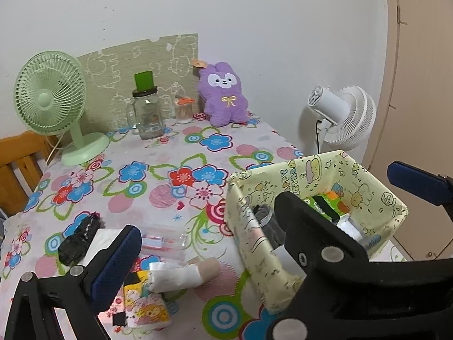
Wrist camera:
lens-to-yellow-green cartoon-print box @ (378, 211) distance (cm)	22.2
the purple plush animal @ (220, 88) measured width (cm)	11.5
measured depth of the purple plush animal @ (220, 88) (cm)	57.2
